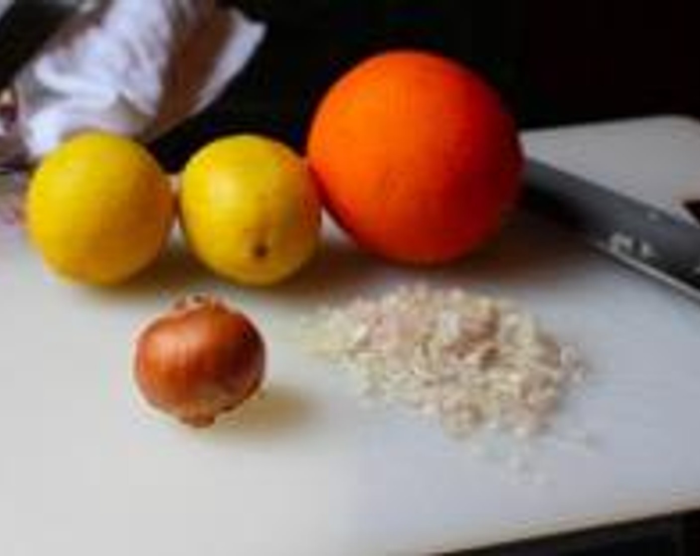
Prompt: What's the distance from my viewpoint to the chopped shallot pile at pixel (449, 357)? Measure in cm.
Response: 76.8 centimeters.

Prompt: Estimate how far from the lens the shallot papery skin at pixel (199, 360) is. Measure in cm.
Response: 72.1 centimeters.

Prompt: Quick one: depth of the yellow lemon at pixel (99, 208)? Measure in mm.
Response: 785 millimeters.

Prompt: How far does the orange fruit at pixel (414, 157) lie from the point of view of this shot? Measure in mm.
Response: 796 millimeters.

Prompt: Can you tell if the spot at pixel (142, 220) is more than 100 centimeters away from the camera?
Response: No.

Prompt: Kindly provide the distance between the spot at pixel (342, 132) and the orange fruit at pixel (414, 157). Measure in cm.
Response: 3.6 centimeters.

